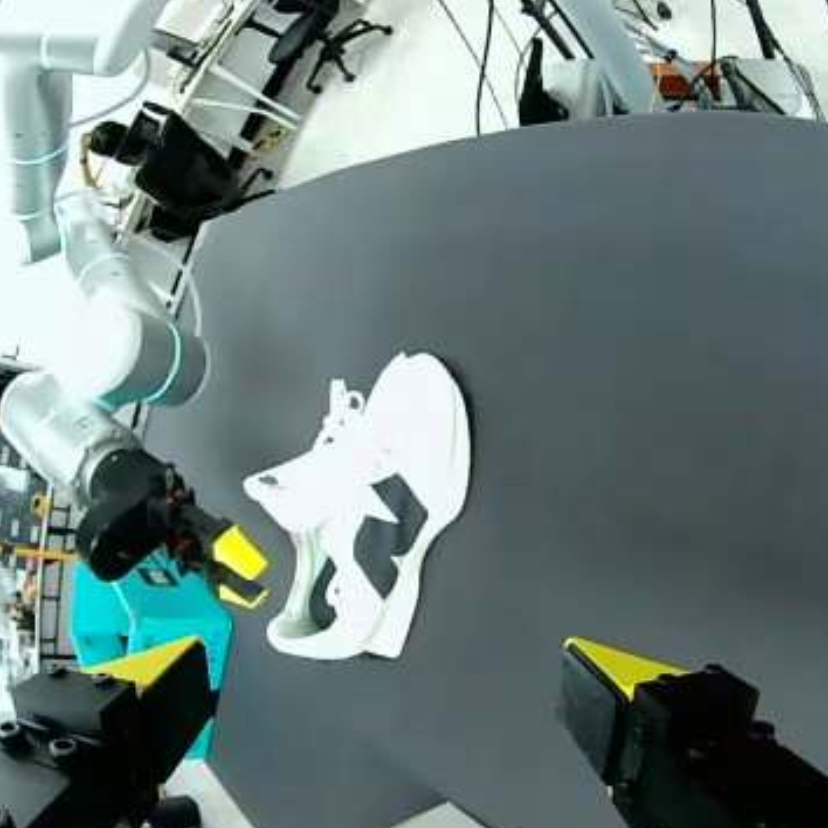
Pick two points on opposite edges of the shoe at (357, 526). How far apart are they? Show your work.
Real size ≈ 22.7 cm
Edges: (357, 396), (357, 653)
Size in the image = 653 − 396 = 257 px
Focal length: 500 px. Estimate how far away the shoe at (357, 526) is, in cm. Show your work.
Distance = focal length × real size ÷ size in the image = 500 × 22.7 ÷ 257 = 44.2 cm
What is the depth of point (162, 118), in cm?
188.7
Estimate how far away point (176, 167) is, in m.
1.956
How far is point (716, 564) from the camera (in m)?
0.277
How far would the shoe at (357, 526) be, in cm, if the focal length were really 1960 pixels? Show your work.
Distance = focal length × real size ÷ size in the image = 1960 × 22.7 ÷ 257 = 173.1 cm
